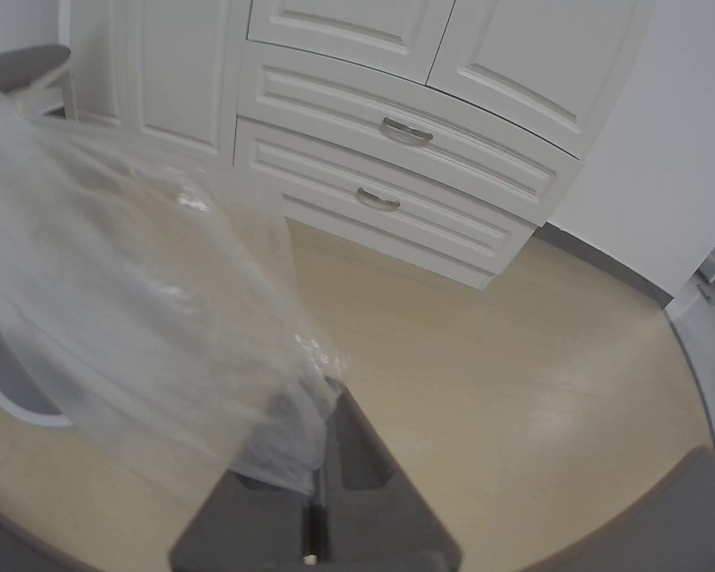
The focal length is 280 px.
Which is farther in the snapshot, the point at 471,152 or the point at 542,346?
the point at 542,346

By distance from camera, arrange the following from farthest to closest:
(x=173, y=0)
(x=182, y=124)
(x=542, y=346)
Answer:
(x=542, y=346) → (x=182, y=124) → (x=173, y=0)

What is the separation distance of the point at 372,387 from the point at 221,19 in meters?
0.834

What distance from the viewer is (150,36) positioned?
40.9 cm

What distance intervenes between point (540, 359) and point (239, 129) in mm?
998

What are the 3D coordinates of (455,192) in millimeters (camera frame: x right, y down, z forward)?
(229, -207, 616)

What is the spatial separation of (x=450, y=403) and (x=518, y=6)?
2.511 feet

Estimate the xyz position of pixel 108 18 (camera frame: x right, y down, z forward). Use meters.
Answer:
(-0.660, -0.710, 0.350)

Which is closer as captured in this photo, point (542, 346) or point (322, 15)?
point (322, 15)

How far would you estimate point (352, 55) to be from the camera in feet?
1.446

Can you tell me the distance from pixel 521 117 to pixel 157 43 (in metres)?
0.879

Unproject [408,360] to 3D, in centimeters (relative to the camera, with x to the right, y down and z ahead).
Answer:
(10.8, 15.7, 59.7)

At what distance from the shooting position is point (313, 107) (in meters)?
0.523

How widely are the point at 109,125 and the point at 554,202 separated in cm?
130.0

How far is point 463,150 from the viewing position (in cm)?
53.9

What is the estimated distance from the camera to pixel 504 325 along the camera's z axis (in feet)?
2.521

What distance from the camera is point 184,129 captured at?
59.8cm

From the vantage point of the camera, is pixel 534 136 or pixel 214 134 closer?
pixel 534 136

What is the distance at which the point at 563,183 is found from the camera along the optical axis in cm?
54.4

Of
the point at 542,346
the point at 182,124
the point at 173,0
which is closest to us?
the point at 173,0

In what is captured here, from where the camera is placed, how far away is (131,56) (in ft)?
1.450

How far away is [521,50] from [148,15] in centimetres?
86.4

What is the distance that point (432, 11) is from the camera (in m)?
0.365
